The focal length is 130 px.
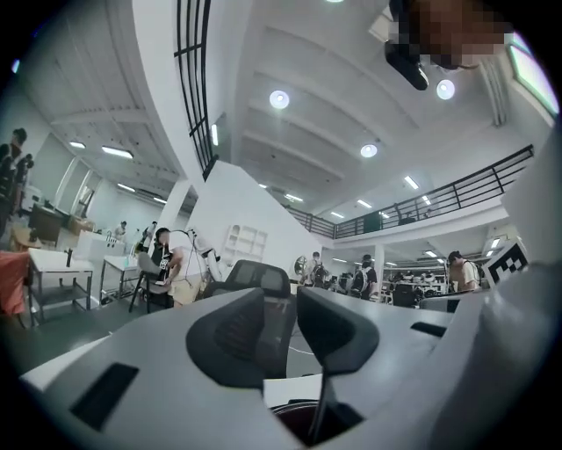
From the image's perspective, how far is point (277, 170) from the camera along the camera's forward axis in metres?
6.758

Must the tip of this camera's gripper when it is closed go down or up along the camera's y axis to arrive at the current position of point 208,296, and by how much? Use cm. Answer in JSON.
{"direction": "down", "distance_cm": 32.1}

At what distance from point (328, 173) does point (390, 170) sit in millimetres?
2947

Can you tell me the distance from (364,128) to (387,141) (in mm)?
1112

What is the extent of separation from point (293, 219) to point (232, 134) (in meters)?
3.927

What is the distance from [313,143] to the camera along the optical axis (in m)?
5.255

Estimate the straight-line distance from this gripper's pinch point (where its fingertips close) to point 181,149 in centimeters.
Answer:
281.3

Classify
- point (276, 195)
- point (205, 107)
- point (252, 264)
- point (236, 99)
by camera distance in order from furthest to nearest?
point (276, 195), point (236, 99), point (205, 107), point (252, 264)

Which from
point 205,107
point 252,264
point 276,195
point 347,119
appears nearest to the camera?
point 252,264

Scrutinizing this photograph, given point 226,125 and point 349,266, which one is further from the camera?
point 349,266

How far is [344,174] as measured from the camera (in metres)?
6.314

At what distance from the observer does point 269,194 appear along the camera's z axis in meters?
4.094

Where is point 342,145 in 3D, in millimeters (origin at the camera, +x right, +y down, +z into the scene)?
(2769, -3288, 4986)

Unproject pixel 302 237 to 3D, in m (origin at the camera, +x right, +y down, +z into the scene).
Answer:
(0.738, 0.511, 4.099)

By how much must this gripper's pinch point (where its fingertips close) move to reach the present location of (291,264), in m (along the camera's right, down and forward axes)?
(0.343, 1.201, 3.598)

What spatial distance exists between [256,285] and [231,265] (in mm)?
2720

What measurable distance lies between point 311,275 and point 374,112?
5.611 metres

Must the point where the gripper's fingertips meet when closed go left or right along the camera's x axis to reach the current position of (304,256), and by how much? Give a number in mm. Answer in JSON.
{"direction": "right", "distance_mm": 768}

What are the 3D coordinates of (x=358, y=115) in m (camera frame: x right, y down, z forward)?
(2.838, -3.767, 3.570)

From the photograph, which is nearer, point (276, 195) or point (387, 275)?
point (387, 275)

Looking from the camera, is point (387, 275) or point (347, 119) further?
point (347, 119)

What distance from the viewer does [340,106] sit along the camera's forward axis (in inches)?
136.99

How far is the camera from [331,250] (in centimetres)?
595.9

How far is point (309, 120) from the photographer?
14.365 ft

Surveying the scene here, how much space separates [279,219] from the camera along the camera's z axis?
3.971 metres

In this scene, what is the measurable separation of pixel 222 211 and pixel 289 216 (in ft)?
6.479

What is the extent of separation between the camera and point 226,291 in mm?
600
